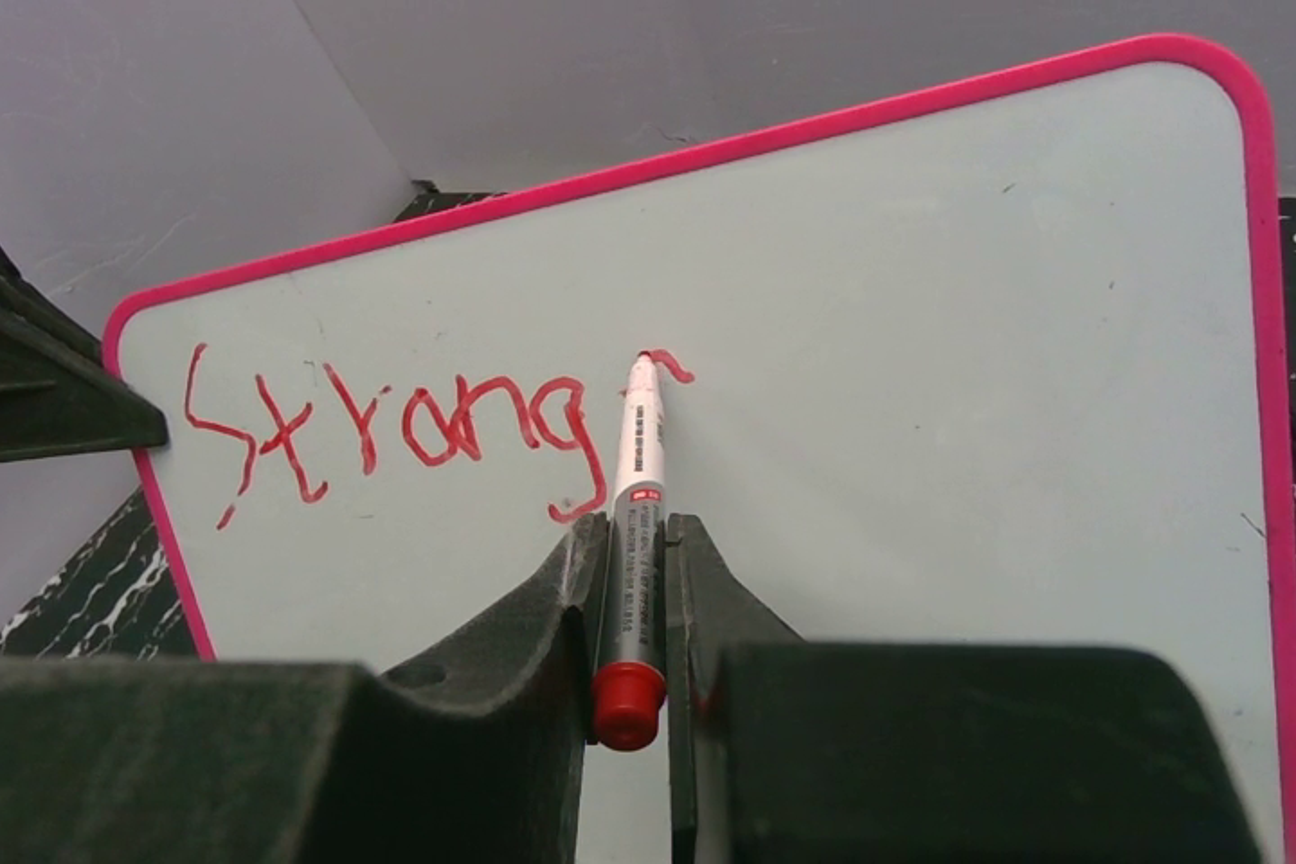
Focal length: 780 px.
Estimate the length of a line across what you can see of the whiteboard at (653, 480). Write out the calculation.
Physical span ≈ 34.8 cm
Opposite edges: (154, 508), (1286, 445)
Span in pixels = √((1286 − 154)² + (508 − 445)²) = 1134 px
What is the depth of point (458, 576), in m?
0.253
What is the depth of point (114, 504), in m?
0.620
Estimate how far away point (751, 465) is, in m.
0.223
